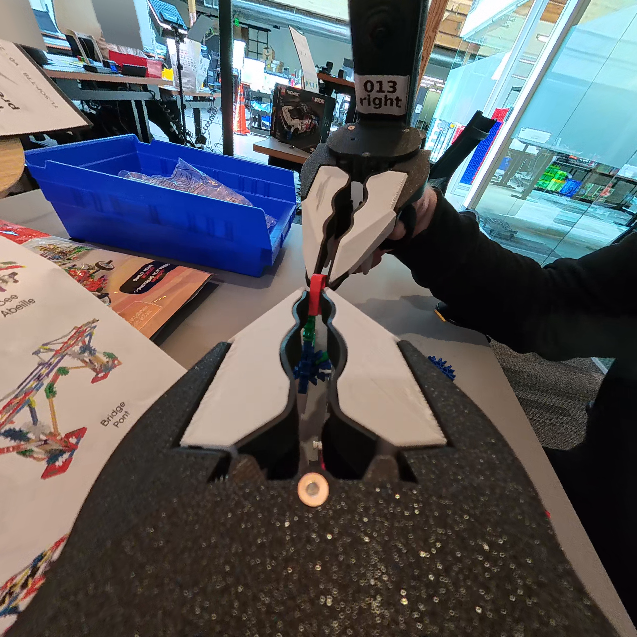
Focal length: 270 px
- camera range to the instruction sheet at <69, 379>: 0.091 meters
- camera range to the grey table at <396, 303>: 0.405 meters
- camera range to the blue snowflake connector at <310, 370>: 0.189 meters
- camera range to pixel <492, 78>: 3.902 meters
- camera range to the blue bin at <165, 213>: 0.327 meters
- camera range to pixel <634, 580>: 0.210 meters
